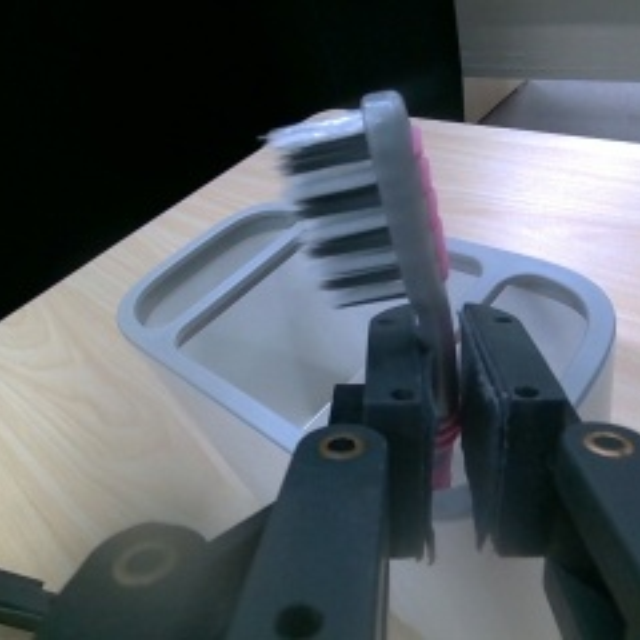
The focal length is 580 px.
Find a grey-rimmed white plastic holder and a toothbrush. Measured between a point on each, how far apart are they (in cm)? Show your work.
Grey-rimmed white plastic holder: at (230, 318), depth ≈ 18.9 cm
Toothbrush: at (356, 164), depth ≈ 8.9 cm
Difference in the image plane ≈ 5.2 cm
Depth difference = 18.9 - 8.9 = 10.0 cm
Distance = √(difference in the image plane² + depth difference²) = √(5.2² + 10.0²) = 11.3 cm
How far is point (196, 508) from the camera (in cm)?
26.1
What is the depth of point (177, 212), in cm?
49.6
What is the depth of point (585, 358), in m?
0.125
